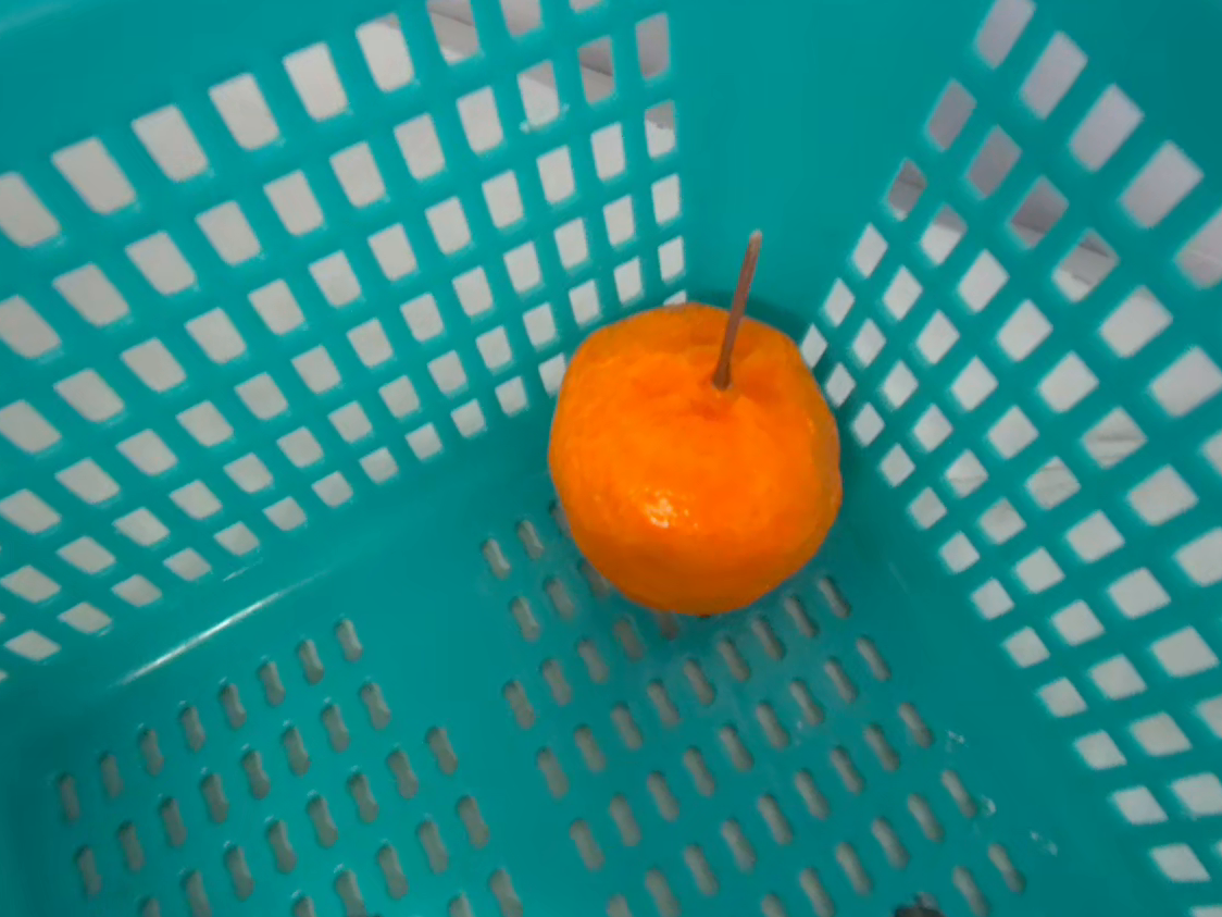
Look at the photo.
1. Pretend the robot grabs the teal perforated basket located at 119,242 and brings it to the orange fruit located at 698,473. Does the gripper carry it left or right in the frame?
(A) right (B) left
A
2. Is the orange fruit located at 698,473 narrow enough for gripper fingers that max out at 7.7 cm?
(A) Yes (B) No
A
3. Which way does the teal perforated basket located at 119,242 have to go in the picture to reach the orange fruit located at 698,473? Up or down?
(A) up (B) down
B
